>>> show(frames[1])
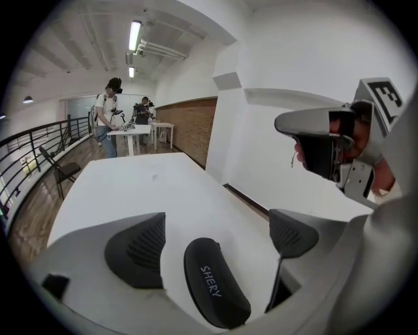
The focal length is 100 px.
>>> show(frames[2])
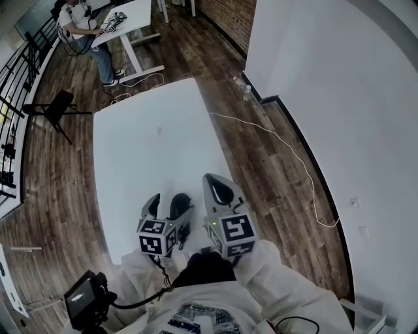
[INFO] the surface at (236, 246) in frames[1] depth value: 7.2 inches
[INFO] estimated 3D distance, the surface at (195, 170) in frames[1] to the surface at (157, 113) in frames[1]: 164.5 inches
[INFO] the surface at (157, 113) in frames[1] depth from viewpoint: 133.0 inches
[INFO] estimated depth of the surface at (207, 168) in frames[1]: 58.2 inches
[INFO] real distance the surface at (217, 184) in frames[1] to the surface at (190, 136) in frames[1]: 71.7 inches
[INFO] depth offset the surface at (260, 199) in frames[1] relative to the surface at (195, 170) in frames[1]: 24.9 inches
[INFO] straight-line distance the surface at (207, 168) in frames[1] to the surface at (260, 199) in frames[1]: 33.5 inches
